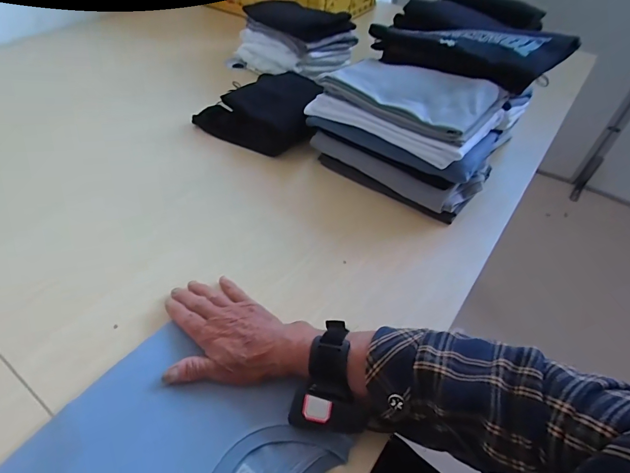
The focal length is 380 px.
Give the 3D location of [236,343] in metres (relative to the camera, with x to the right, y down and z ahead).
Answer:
(-0.079, 0.108, 0.386)

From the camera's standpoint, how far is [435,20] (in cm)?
82.5

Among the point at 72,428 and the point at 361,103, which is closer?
the point at 72,428

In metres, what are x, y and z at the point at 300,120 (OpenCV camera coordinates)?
(-0.024, -0.200, 0.661)

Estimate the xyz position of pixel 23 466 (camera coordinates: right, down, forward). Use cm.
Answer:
(-25.1, 19.7, 33.0)

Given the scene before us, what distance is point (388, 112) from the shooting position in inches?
22.58

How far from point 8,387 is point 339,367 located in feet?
1.110

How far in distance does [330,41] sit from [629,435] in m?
0.797

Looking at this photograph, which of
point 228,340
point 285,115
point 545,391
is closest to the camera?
point 545,391

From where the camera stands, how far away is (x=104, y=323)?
1.454 feet

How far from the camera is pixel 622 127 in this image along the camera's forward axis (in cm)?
182.2

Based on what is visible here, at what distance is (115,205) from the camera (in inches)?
21.18

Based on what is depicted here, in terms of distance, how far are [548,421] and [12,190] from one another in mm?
674

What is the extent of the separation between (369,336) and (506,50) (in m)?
0.487

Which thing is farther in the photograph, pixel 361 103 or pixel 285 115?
pixel 285 115

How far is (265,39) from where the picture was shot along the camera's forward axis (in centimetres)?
88.8

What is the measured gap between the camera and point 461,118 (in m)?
0.529

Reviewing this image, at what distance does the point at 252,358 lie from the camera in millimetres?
379

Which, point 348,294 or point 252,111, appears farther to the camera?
point 252,111

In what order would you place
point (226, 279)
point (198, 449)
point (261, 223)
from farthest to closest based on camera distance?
point (261, 223)
point (226, 279)
point (198, 449)

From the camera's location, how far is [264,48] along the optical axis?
0.860 meters

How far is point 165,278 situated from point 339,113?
36.8 centimetres

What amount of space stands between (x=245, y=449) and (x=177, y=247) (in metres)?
0.276
